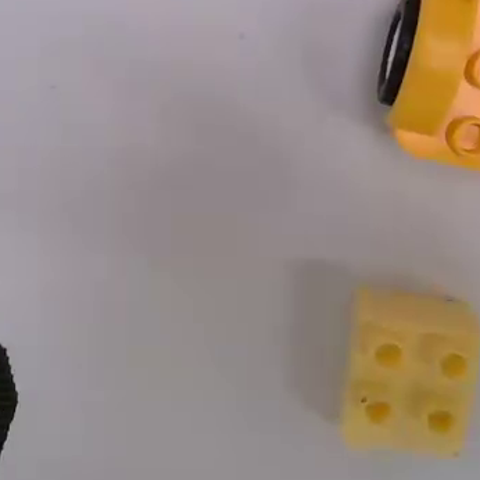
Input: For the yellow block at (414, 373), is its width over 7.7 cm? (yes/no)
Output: no
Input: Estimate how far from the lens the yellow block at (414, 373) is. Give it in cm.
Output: 13.8 cm
